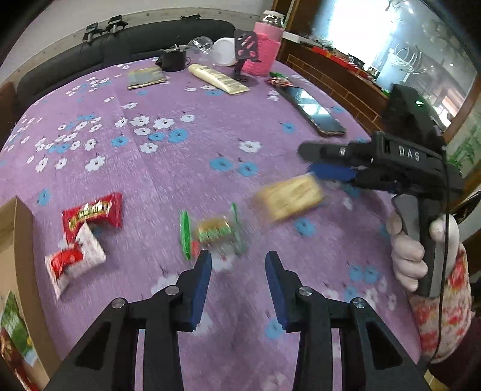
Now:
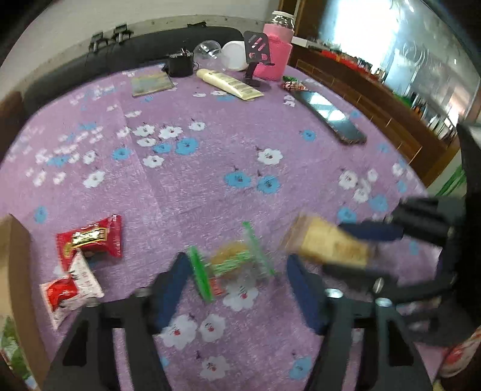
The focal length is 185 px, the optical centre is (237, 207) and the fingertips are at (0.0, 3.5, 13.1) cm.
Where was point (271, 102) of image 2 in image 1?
[256, 97]
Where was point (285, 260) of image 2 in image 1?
[260, 230]
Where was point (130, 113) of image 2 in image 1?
[126, 105]
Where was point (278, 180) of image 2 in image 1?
[256, 166]
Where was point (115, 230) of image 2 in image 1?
[116, 205]
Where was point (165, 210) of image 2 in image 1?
[159, 188]
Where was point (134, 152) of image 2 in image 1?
[131, 140]
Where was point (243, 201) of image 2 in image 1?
[225, 182]
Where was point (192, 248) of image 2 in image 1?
[181, 218]
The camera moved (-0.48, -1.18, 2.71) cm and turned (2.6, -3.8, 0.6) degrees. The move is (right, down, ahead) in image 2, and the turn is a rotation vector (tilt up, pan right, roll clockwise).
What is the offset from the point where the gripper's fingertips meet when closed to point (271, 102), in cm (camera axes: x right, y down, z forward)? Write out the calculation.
In image 1: (256, 97)
Lens distortion: too large to triangulate
Depth by eye ~ 26.8 cm
Right of the camera ~ 5.6 cm
Down from the camera ~ -17.4 cm
Offset = (right, down, depth) - fingertips = (5.6, -17.4, 26.8) - (0.0, 3.5, 13.1) = (5.6, -20.9, 13.7) cm
If I closed now, would that point be between the fingertips? no
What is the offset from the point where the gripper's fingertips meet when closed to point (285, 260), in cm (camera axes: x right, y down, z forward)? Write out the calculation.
In image 1: (260, 230)
Lens distortion: too large to triangulate
Depth by eye ~ 12.9 cm
Right of the camera ~ 3.5 cm
Down from the camera ~ 3.9 cm
Offset = (right, down, depth) - fingertips = (3.5, 3.9, 12.9) - (0.0, 3.5, 13.1) = (3.5, 0.4, -0.2) cm
If I closed now, would that point be between the fingertips? maybe
